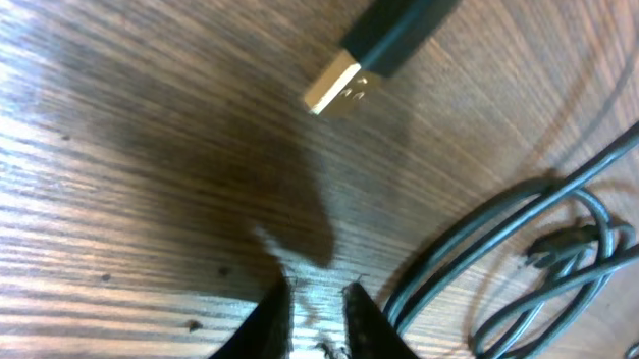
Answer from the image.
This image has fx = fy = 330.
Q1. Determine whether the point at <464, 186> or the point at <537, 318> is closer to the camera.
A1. I'd say the point at <464, 186>.

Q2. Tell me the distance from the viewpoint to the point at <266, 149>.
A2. Close to 2.8in.

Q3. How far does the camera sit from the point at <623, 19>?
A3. Depth: 3.9in.

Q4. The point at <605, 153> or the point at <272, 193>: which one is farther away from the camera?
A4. The point at <605, 153> is more distant.

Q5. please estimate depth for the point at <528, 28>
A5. That's 3.3in.

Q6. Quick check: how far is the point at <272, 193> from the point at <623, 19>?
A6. About 4.6in, straight-line.

